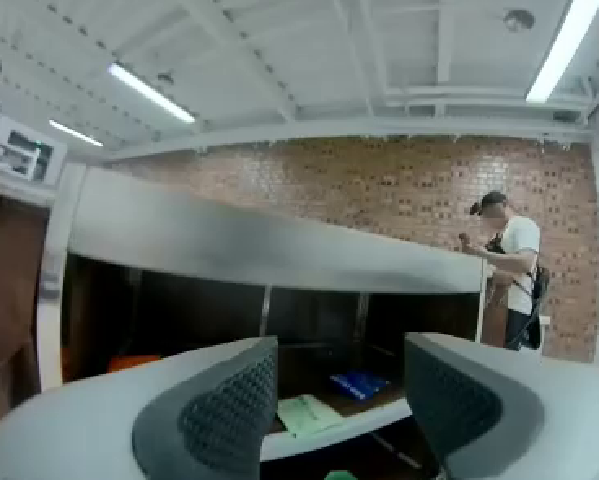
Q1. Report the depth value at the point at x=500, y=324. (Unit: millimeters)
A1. approximately 597 mm

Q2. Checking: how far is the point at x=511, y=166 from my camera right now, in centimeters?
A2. approximately 181.7 cm

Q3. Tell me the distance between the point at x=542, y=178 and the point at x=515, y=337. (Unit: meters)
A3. approximately 1.775 m

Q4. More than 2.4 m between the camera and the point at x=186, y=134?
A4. yes

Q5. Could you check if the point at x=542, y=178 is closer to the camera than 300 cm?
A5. yes

